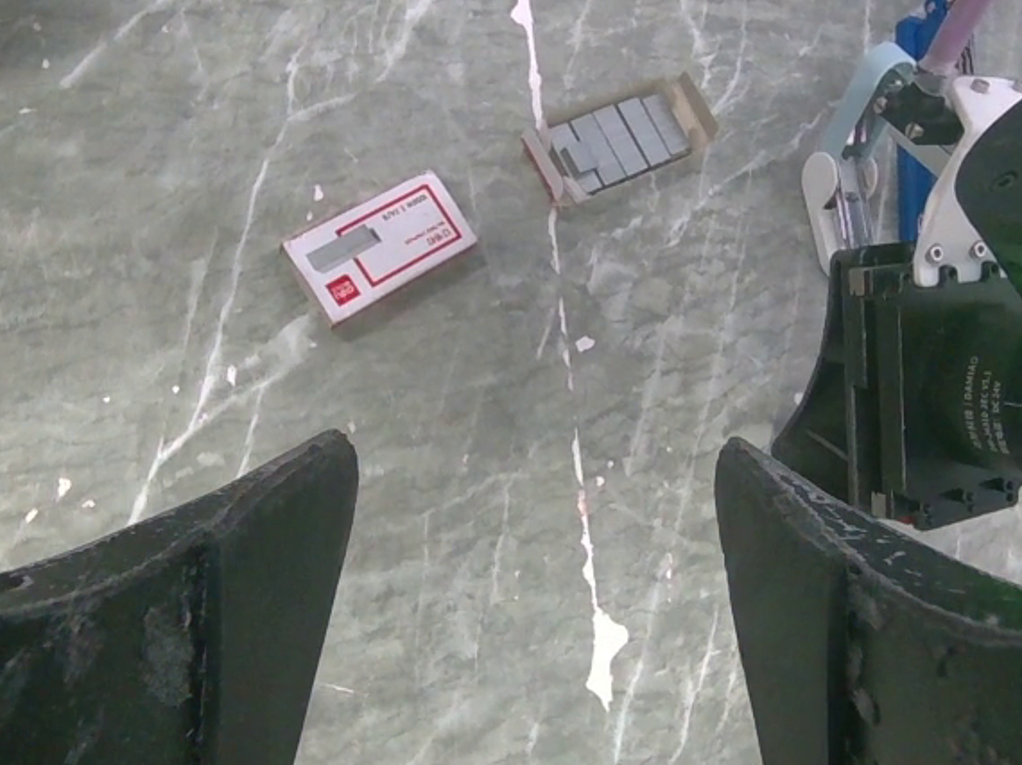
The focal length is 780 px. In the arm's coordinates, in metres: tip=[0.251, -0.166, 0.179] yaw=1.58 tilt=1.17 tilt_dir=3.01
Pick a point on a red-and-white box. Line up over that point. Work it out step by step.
Red-and-white box: pixel (400, 233)
Where the gripper would land: (404, 508)
Error right in the picture ~ -0.012 m
Error up in the picture ~ 0.107 m
Picture right, in the arm's axes = (cos(yaw), sin(yaw)) = (cos(1.58), sin(1.58)) = (-0.009, 1.000)
Picture up, in the arm's axes = (-sin(yaw), cos(yaw)) = (-1.000, -0.009)
Move = error right * picture right + error up * picture up = -0.012 * (-0.009, 1.000) + 0.107 * (-1.000, -0.009) = (-0.107, -0.013) m
Target = tip + move = (0.251, -0.166) + (-0.107, -0.013) = (0.144, -0.179) m
Distance to move = sqrt((-0.107)**2 + (-0.013)**2) = 0.108 m
Lined up already (within 0.02 m)? 0.108 >= 0.02, so no
